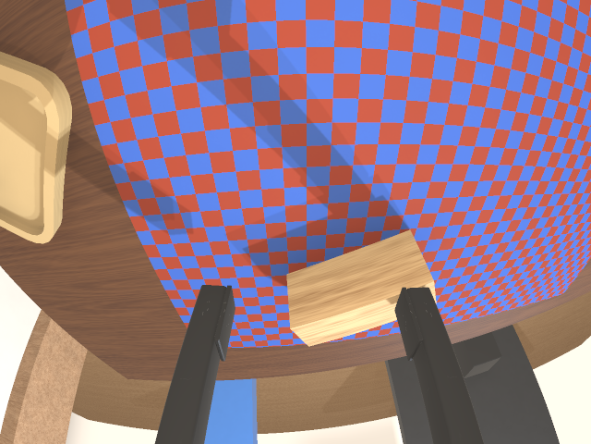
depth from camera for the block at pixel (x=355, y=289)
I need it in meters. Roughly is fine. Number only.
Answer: 0.15
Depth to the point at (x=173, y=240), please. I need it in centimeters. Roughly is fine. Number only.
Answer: 15
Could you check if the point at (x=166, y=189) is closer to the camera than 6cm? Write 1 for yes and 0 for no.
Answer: 0
